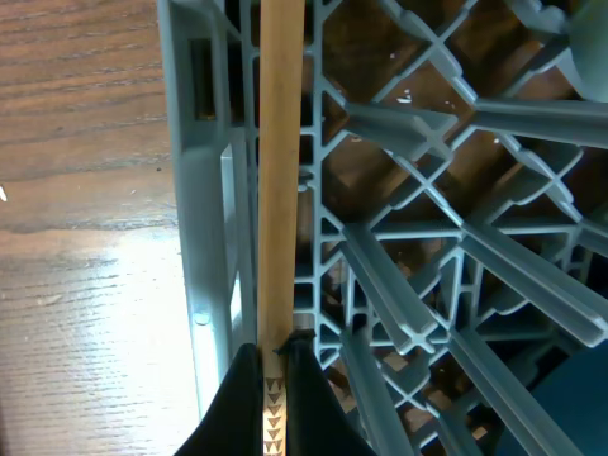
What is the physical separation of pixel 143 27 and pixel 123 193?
74mm

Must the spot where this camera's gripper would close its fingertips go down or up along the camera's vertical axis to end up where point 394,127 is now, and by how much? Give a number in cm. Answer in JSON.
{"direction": "up", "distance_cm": 6.1}

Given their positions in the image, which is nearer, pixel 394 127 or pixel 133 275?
pixel 394 127

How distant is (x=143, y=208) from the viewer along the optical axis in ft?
0.625

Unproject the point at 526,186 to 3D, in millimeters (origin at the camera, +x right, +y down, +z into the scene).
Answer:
(95, -18, 185)

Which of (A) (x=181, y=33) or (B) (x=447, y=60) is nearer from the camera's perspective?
(A) (x=181, y=33)

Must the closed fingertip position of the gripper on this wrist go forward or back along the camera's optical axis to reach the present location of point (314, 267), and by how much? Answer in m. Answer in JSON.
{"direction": "forward", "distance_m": 0.093}

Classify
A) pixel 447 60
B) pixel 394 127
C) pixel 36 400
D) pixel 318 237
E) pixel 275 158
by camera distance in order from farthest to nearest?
pixel 36 400 > pixel 318 237 > pixel 447 60 > pixel 394 127 > pixel 275 158

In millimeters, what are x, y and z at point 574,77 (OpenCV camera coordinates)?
(106, -59, 171)

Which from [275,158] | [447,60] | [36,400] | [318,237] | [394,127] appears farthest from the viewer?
[36,400]

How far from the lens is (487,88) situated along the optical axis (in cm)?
18.7

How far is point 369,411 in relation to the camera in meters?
0.160

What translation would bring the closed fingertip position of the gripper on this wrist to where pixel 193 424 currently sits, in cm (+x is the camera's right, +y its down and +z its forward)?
(-5.5, 8.0, 13.8)

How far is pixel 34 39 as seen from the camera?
163 mm

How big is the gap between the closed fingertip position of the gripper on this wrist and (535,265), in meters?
0.107

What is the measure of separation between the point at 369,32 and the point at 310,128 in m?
0.049

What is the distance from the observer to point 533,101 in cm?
14.2

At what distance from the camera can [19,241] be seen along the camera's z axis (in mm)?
189

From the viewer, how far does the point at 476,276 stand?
0.642ft

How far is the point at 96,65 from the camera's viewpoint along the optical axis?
169 mm

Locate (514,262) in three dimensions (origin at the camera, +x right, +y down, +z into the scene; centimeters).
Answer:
(7.5, 1.2, 15.4)

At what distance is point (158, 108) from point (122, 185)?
4.0cm

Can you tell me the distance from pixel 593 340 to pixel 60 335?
22.7 centimetres

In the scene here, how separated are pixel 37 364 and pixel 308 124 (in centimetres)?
19.2

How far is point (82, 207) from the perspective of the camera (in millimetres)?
187

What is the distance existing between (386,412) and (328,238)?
0.073m

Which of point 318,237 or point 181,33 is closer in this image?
point 181,33
